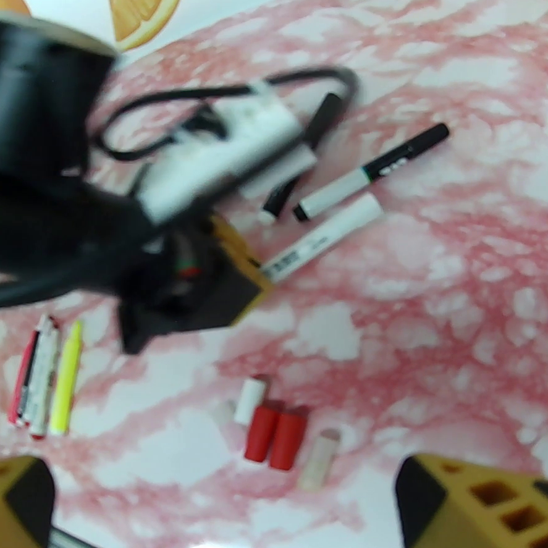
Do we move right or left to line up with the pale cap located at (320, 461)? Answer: Right
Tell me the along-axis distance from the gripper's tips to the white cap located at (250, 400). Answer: Approximately 0.150 metres
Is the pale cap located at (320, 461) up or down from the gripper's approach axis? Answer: Down
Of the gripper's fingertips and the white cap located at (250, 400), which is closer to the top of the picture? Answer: The white cap located at (250, 400)
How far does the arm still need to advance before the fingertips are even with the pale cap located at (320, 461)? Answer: Approximately 0.104 metres
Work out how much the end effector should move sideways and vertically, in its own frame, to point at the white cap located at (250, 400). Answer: Right by 0.015 metres, then down by 0.108 metres
